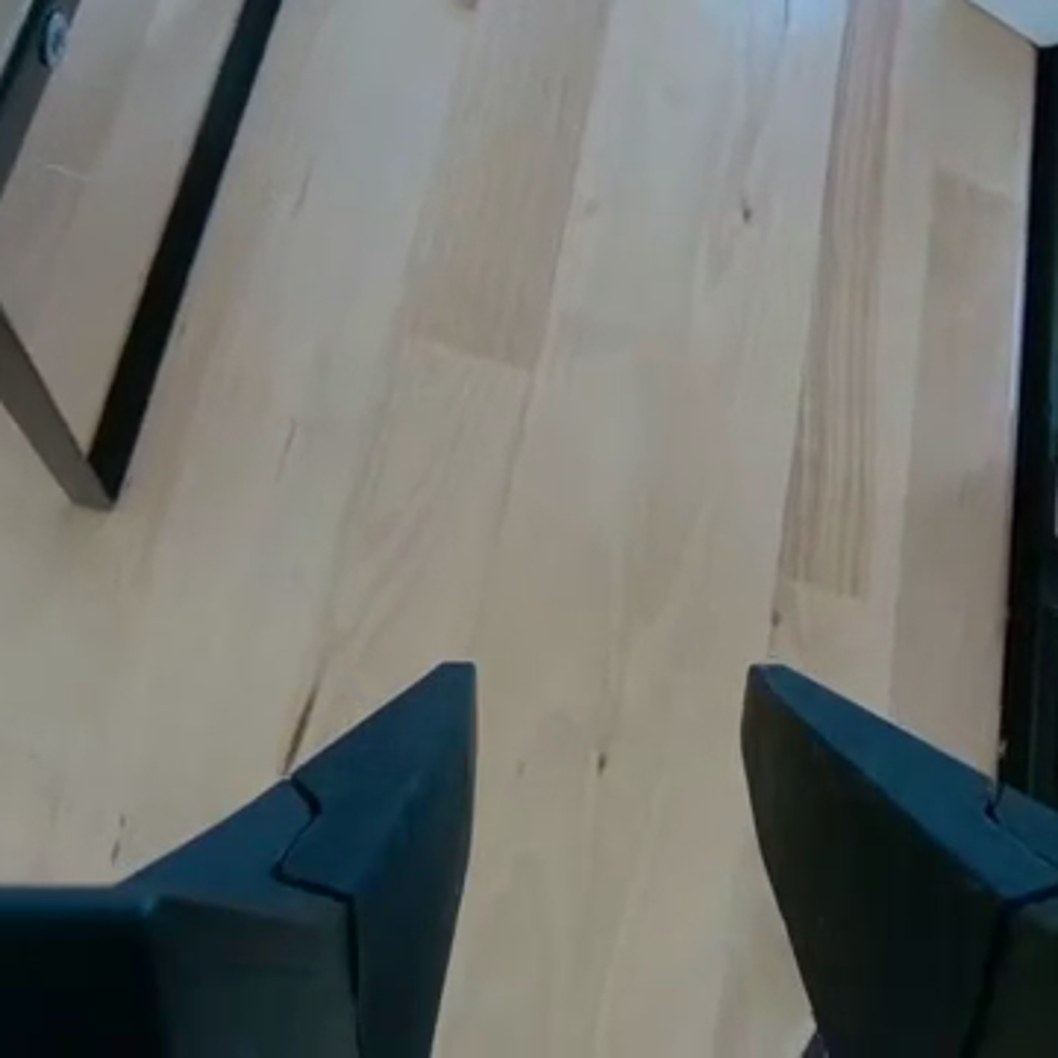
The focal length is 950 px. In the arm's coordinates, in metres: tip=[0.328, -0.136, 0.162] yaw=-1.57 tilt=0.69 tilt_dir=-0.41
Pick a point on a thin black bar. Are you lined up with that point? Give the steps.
Thin black bar: pixel (1050, 583)
Where the gripper would land if lowered straight down: (367, 764)
Error right in the image ~ 0.239 m
Error up in the image ~ 0.066 m
Image right, in the arm's axes = (cos(yaw), sin(yaw)) = (cos(-1.57), sin(-1.57)) = (0.001, -1.000)
Image up, in the arm's axes = (-sin(yaw), cos(yaw)) = (1.000, 0.001)
Move = error right * image right + error up * image up = 0.239 * (0.001, -1.000) + 0.066 * (1.000, 0.001) = (0.066, -0.239) m
Target = tip + move = (0.328, -0.136) + (0.066, -0.239) = (0.394, -0.375) m
Distance to move = sqrt(0.066**2 + (-0.239)**2) = 0.248 m
Lined up (within 0.02 m)? 0.248 >= 0.02, so no
